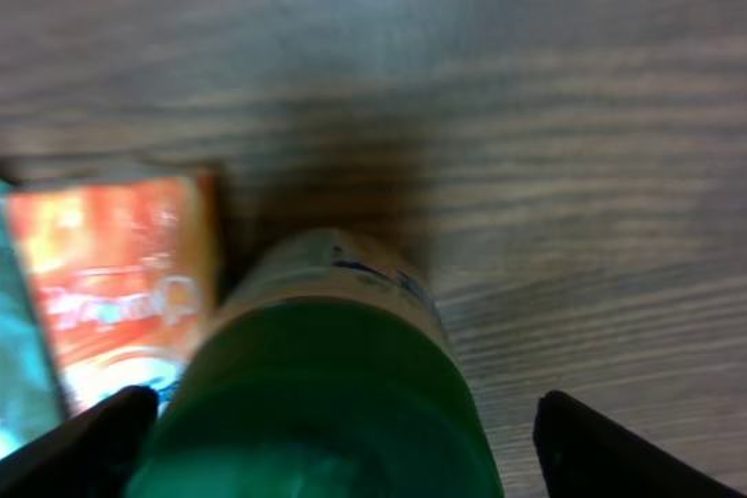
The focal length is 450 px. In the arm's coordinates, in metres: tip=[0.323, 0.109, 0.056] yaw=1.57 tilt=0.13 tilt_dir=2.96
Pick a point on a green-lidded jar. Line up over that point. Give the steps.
Green-lidded jar: pixel (320, 410)
Where the gripper would land: (345, 296)
Gap right in the picture ≈ -0.004 m
Gap up in the picture ≈ 0.020 m, after correcting for the viewing angle (in raw pixels, the point is below the landing spot)
Picture right, in the arm's axes = (cos(yaw), sin(yaw)) = (cos(1.57), sin(1.57)) = (0.001, 1.000)
Picture up, in the arm's axes = (-sin(yaw), cos(yaw)) = (-1.000, 0.001)
Move = gap right · picture right + gap up · picture up = -0.004 · (0.001, 1.000) + 0.020 · (-1.000, 0.001) = (-0.020, -0.004) m
Goal = tip + move = (0.323, 0.109) + (-0.020, -0.004) = (0.303, 0.105) m
Distance to move = √((-0.020)² + (-0.004)²) = 0.02040 m
Lined up already (within 0.02 m)? 0.02040 ≥ 0.02, so no
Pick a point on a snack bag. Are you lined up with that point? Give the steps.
Snack bag: pixel (118, 244)
Where the gripper would land: (345, 296)
Gap right in the picture ≈ -0.062 m
Gap up in the picture ≈ 0.026 m
Picture right, in the arm's axes = (cos(yaw), sin(yaw)) = (cos(1.57), sin(1.57)) = (0.001, 1.000)
Picture up, in the arm's axes = (-sin(yaw), cos(yaw)) = (-1.000, 0.001)
Move = gap right · picture right + gap up · picture up = -0.062 · (0.001, 1.000) + 0.026 · (-1.000, 0.001) = (-0.026, -0.062) m
Goal = tip + move = (0.323, 0.109) + (-0.026, -0.062) = (0.297, 0.047) m
Distance to move = √((-0.026)² + (-0.062)²) = 0.067 m
Lined up (within 0.02 m)? 0.067 ≥ 0.02, so no
